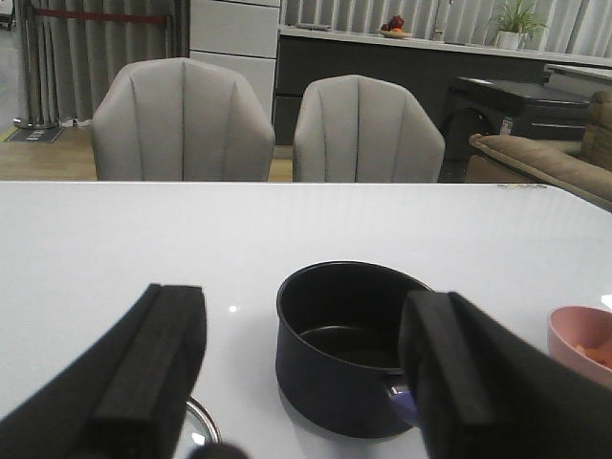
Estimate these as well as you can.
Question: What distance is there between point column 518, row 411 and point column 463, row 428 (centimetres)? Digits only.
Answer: 0.9

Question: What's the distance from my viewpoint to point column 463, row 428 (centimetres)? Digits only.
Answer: 7.9

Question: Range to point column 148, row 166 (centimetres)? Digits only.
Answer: 129.4

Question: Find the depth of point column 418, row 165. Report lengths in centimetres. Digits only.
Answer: 141.2

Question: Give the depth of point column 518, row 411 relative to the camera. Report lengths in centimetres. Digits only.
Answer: 7.7

